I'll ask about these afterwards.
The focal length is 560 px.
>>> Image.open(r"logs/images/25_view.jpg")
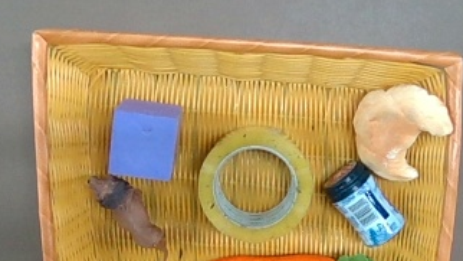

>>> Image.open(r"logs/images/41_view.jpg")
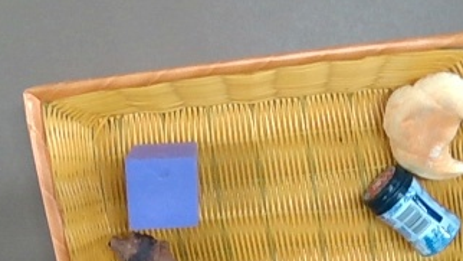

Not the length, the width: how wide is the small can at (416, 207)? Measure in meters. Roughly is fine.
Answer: 0.04 m, roughly.
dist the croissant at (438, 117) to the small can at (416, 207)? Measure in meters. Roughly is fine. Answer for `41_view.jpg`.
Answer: I get 0.08 m.
